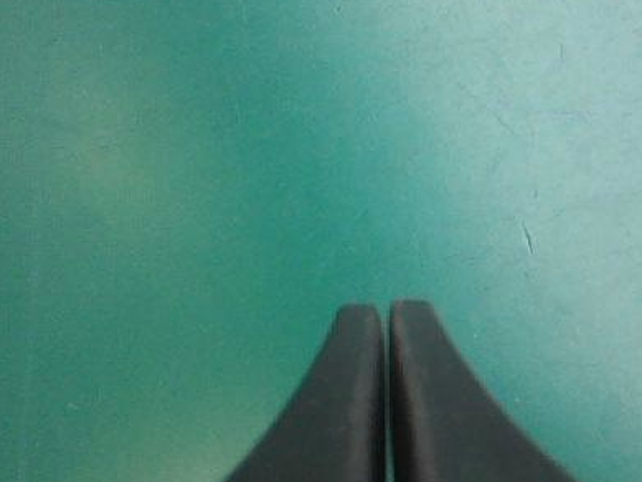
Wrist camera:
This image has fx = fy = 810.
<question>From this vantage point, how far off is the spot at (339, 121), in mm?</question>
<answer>Relative to the camera, the spot at (339, 121) sits at a depth of 303mm.</answer>
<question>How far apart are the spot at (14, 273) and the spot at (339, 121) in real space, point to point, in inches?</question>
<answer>As the crow flies, the spot at (14, 273) to the spot at (339, 121) is 5.4in.</answer>
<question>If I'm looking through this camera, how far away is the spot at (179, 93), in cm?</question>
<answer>Relative to the camera, the spot at (179, 93) sits at a depth of 32.5cm.</answer>
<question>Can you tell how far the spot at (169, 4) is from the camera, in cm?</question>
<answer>The spot at (169, 4) lies at roughly 33.7cm from the camera.</answer>
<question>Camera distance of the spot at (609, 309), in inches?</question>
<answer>The spot at (609, 309) has a depth from the camera of 10.3in.</answer>
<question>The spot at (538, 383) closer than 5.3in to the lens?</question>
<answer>No</answer>
